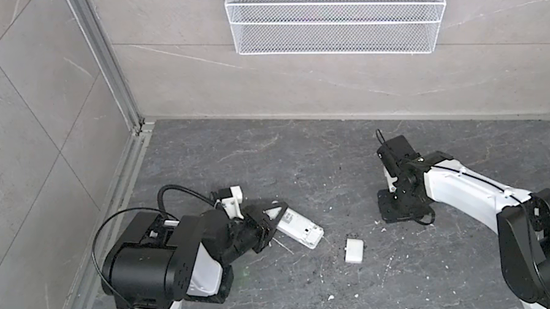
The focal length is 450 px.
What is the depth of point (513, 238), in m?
0.560
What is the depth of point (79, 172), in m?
1.000
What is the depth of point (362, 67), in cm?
113.7
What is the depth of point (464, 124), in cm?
122.8
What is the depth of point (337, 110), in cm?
124.7
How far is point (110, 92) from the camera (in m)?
1.146
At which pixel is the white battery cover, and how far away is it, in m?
(353, 252), 0.970 m
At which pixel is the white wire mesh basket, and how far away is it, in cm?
(314, 19), 95.5 cm
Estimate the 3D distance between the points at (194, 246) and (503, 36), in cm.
86.8
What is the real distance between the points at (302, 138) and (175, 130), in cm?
34.7
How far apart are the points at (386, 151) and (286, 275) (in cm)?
34.0
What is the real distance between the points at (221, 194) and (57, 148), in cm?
34.9
